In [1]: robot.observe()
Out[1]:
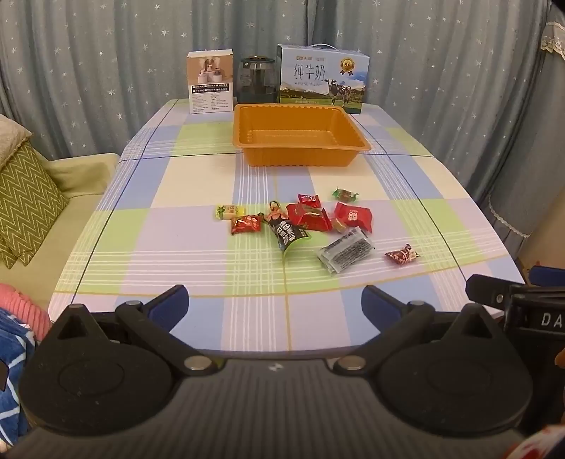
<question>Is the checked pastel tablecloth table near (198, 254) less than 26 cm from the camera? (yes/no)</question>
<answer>No.</answer>
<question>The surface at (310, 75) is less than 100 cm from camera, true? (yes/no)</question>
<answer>Yes.</answer>
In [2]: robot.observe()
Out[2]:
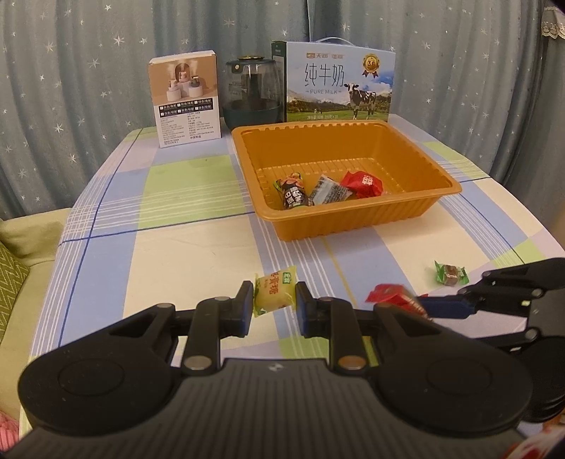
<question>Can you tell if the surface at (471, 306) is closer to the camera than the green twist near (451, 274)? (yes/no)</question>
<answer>Yes.</answer>
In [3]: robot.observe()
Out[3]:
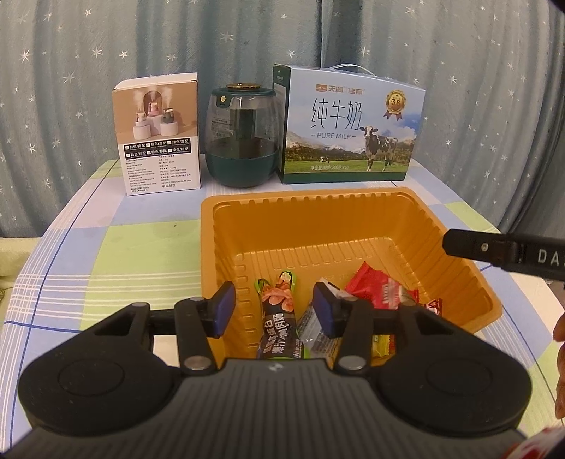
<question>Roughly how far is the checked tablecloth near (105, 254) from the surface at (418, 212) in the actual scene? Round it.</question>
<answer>40 cm.</answer>
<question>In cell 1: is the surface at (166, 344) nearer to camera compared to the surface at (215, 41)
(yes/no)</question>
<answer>Yes.</answer>
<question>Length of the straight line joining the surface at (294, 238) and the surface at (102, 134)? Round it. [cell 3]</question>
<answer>56 cm.</answer>
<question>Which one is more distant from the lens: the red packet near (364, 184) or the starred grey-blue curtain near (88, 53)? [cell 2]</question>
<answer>The starred grey-blue curtain.</answer>
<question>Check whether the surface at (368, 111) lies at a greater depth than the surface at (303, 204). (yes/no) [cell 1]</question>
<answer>Yes.</answer>
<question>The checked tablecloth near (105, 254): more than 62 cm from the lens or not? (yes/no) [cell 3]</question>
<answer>No.</answer>
